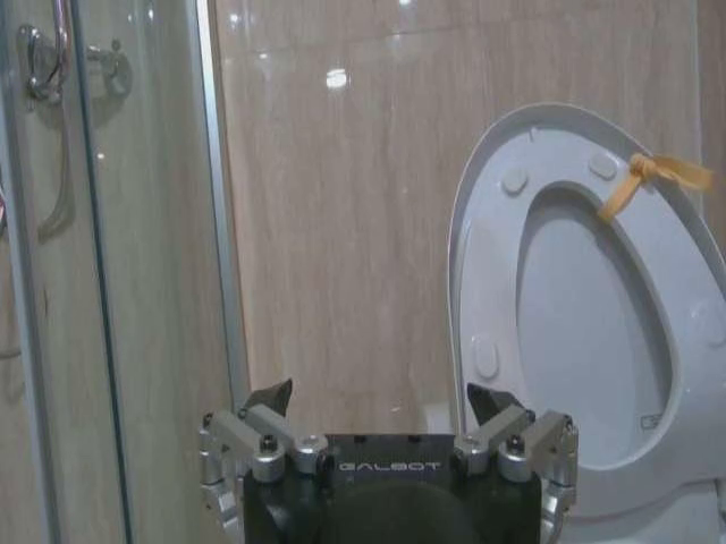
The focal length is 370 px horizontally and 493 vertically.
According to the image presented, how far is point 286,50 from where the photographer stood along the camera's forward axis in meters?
0.84

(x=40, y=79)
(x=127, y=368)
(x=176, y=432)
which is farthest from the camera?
(x=176, y=432)

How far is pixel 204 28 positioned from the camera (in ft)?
2.62

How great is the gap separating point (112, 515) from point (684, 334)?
76.7cm

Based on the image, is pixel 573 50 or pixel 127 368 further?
pixel 573 50

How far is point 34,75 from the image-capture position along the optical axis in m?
0.40

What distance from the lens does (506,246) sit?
52.4cm

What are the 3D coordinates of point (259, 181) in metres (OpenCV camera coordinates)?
(-0.250, -0.160, 0.842)

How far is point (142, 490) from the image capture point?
1.703ft

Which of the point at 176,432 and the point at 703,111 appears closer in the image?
the point at 176,432

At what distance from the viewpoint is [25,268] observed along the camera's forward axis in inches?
15.09

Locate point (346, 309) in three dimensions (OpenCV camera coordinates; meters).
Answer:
(-0.050, 0.060, 0.847)

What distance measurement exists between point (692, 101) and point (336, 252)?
0.85m

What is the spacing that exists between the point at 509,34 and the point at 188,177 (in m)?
0.73

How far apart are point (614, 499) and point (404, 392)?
1.446ft

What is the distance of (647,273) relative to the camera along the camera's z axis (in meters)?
0.51

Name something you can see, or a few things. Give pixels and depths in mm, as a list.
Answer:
- beige tiled wall (339, 227): 840 mm

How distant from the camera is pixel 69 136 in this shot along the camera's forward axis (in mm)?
436
